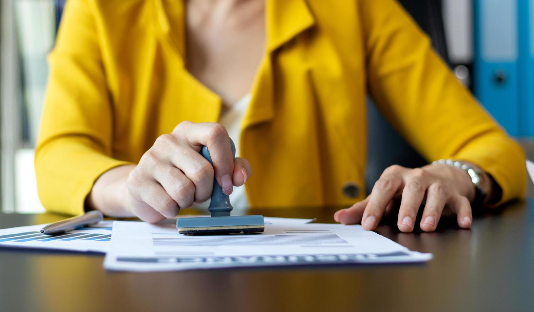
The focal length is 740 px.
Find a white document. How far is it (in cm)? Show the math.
Pixel: (248, 247)
Opposite edges: (109, 250), (430, 255)
Size in pixels = √((430 − 109)² + (255 − 250)²) = 321 px
Physical size ≈ 19.9 cm
Depth = focal length × physical size / size in pixels = 740 × 19.9 / 321 = 45.9 cm
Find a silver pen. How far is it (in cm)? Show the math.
Pixel: (73, 223)
Opposite edges: (40, 232), (103, 215)
Size in pixels = √((103 − 40)² + (232 − 215)²) = 65 px
Physical size ≈ 4.9 cm
Depth = focal length × physical size / size in pixels = 740 × 4.9 / 65 = 55.8 cm
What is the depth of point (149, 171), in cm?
56.1
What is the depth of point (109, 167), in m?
0.709
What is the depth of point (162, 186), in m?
0.553
